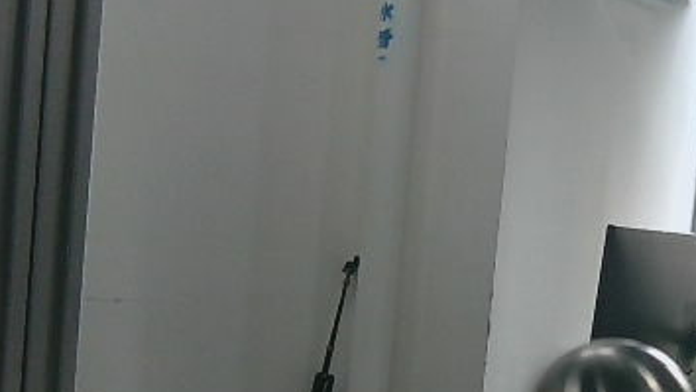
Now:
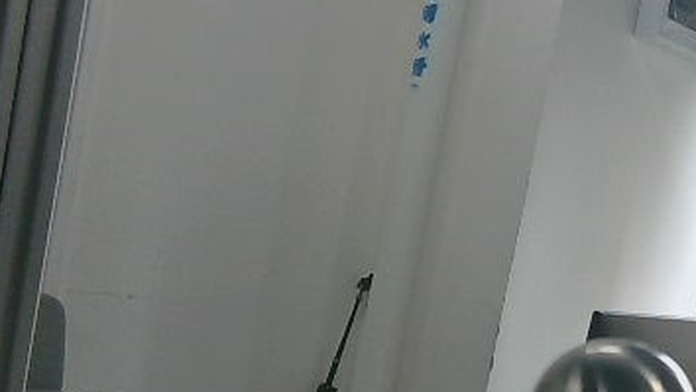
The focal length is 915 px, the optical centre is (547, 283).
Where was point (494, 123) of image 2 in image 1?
[465, 87]
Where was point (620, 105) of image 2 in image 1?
[588, 59]
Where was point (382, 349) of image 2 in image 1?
[377, 327]
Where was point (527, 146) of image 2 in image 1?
[502, 107]
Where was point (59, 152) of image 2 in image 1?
[87, 49]
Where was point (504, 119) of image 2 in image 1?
[475, 82]
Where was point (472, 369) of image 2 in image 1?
[471, 335]
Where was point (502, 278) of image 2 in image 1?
[490, 241]
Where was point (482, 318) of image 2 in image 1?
[475, 283]
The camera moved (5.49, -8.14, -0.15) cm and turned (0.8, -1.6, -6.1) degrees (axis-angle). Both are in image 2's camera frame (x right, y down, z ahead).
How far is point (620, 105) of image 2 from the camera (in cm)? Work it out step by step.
Match in image 1: (588, 59)
Lens distortion: small
Corrected for the turn = (588, 59) rotated by (-0.8, 1.6, 6.1) degrees = (636, 79)
Parallax in y = 79 - 105 = -26 px
Pixels from centre = 79 - 283 = -204 px
Depth = (focal length × move down - pixels from centre × move ahead) / parallax = (915 × (-8.14) - (-204) × (-0.15)) / (-26) = (-7448.1 - 30.6) / (-26) = -7478.7 / (-26) = 287.6 cm
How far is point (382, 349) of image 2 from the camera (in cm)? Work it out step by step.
Match in image 1: (377, 327)
Lens distortion: small
Corrected for the turn = (377, 327) rotated by (-0.8, 1.6, 6.1) degrees = (399, 323)
Parallax in y = 323 - 349 = -26 px
Pixels from centre = 323 - 283 = 40 px
Depth = (focal length × move down - pixels from centre × move ahead) / parallax = (915 × (-8.14) - 40 × (-0.15)) / (-26) = (-7448.1 - (-6)) / (-26) = -7442.1 / (-26) = 286.2 cm
